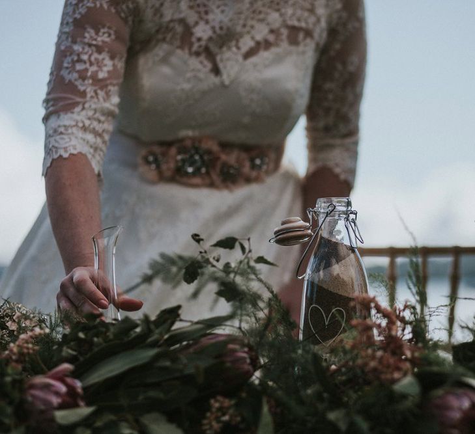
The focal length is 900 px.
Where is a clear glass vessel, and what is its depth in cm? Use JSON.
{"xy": [332, 275], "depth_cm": 95.9}
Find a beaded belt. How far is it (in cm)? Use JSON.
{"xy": [208, 162], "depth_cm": 180.5}
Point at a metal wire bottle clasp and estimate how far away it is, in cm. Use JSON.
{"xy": [315, 231], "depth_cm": 100.1}
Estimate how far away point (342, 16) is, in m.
1.944
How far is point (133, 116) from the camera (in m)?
1.723
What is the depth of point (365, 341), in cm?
75.0
